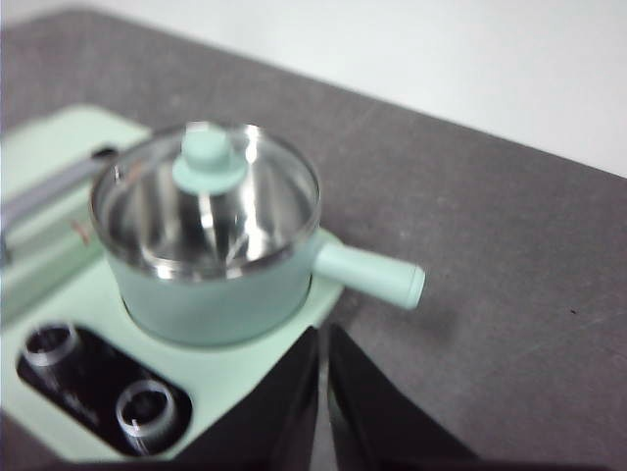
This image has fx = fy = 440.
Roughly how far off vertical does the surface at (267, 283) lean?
4 degrees

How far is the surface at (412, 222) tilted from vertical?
90 degrees

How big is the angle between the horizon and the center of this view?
45 degrees

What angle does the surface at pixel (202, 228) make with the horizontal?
50 degrees

